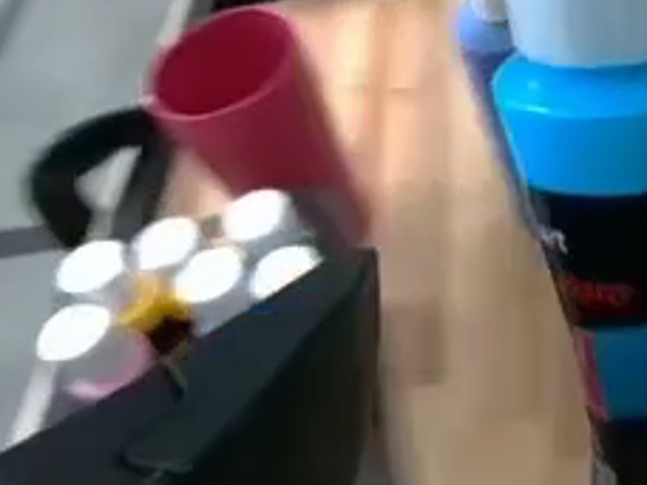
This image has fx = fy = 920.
(1) quick q: the red cup seen at 248,109 farther from cam than pixel 9,245?
Solution: Nope
(2) Tell me how far into the scene pixel 134,140 sits, measured from the camera. Answer in m.
Solution: It's about 0.602 meters away.
(3) Next, the distance between the red cup seen at 248,109 and pixel 208,313. Answer in m.
Solution: About 0.091 meters, straight-line.
(4) Kindly provide the distance between pixel 154,163 and pixel 171,432. Answer in m.
Solution: I get 0.544 meters.
